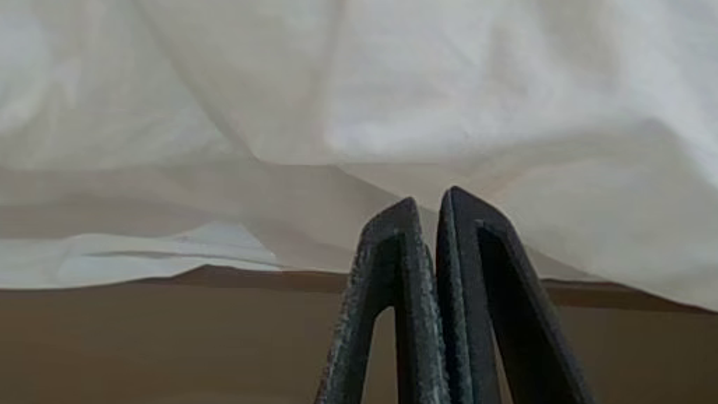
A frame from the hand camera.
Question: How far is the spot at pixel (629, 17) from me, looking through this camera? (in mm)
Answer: 466 millimetres.

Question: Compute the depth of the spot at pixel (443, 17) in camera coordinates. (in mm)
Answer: 509 millimetres.

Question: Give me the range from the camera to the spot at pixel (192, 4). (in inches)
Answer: 21.2 inches.

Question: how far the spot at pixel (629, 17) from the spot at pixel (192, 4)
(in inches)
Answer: 9.7 inches.

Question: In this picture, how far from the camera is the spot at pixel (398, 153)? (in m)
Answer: 0.500 metres.

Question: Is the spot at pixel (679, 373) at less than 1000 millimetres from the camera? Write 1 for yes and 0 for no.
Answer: 1

